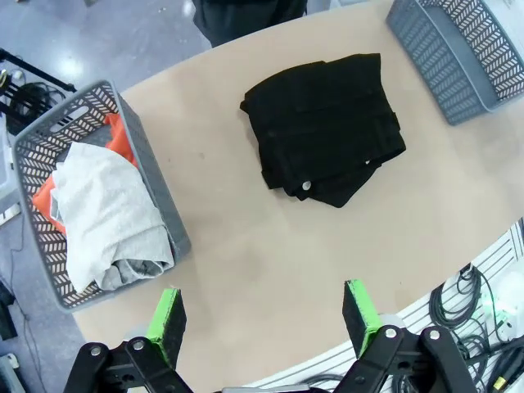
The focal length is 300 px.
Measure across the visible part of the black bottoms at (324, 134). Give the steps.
Physical size ≈ 24.8 cm
Opposite edges: (305, 64), (344, 204)
Apparent size = √((344 - 305)² + (204 - 64)²) = 145 px
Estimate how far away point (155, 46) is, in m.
1.45
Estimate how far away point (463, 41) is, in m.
0.52
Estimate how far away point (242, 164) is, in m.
0.50
